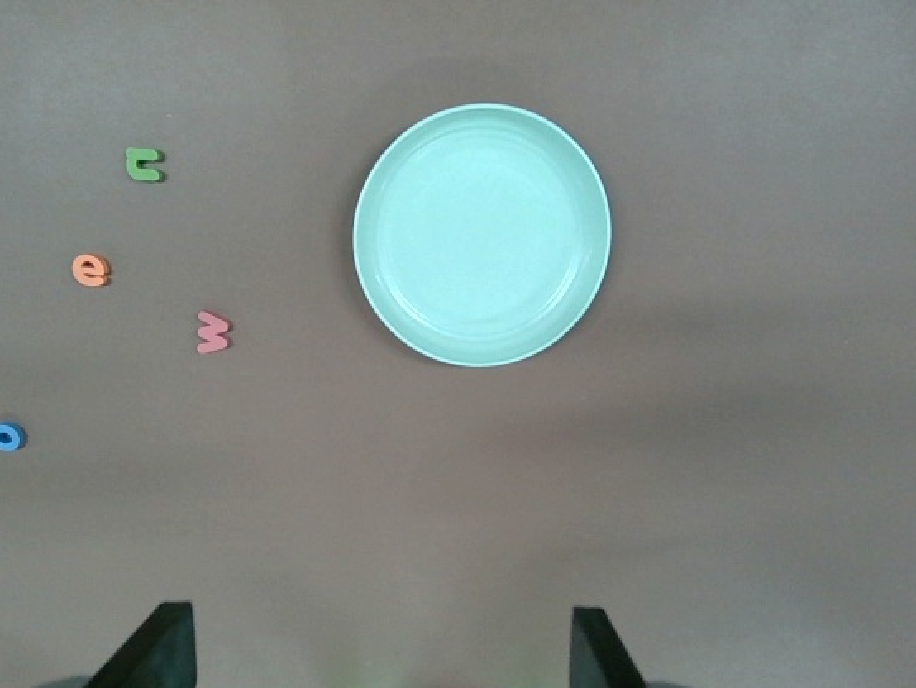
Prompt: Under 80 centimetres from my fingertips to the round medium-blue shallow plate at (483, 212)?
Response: Yes

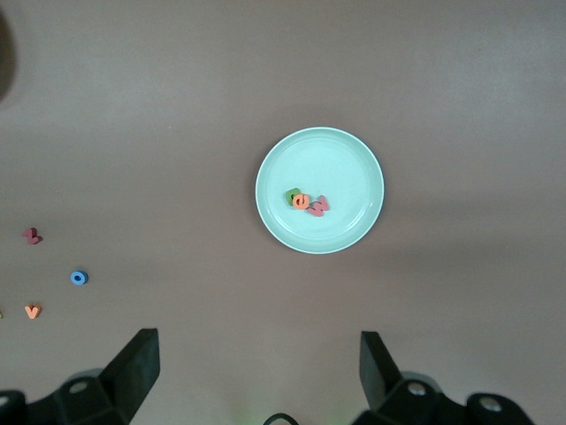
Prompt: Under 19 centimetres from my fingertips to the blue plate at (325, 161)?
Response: No

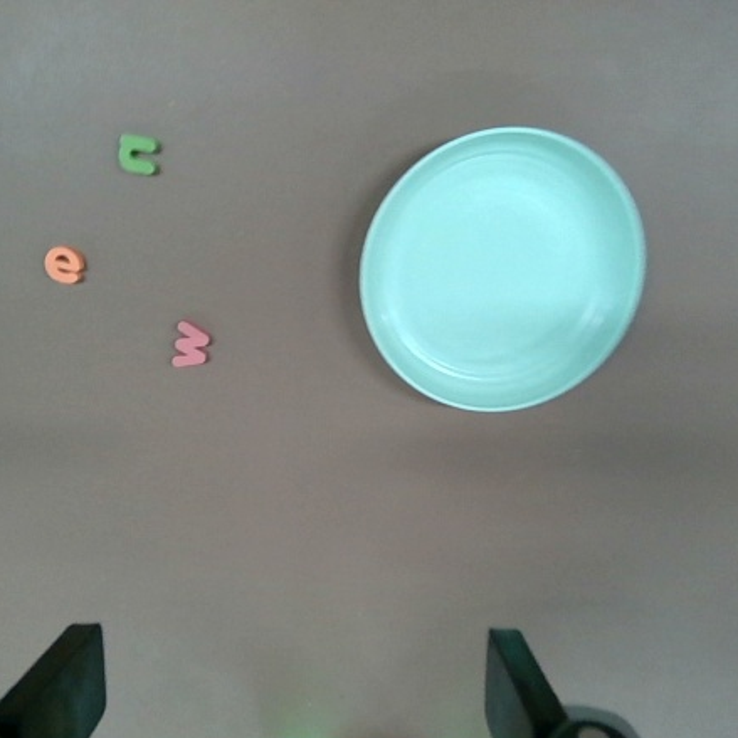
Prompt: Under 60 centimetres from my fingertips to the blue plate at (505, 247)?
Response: Yes

